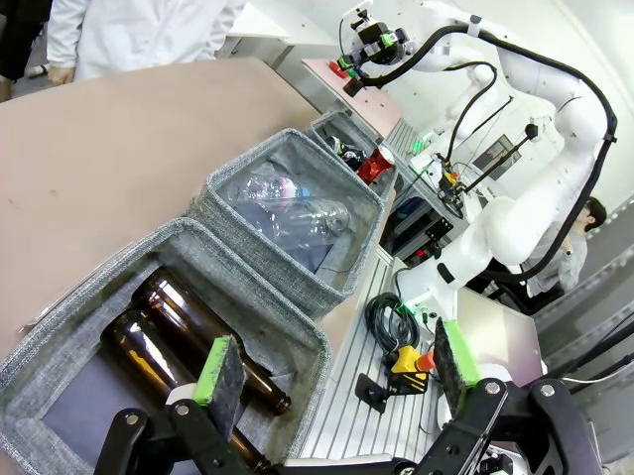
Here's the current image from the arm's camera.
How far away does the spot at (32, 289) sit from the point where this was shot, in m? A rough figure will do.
0.27 meters
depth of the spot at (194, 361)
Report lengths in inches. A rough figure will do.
12 inches
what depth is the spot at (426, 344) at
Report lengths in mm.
884 millimeters
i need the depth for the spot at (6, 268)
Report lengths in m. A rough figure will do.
0.26 meters
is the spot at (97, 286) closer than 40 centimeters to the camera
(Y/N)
Y
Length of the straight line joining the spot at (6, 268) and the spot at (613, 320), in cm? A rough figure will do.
346 centimeters
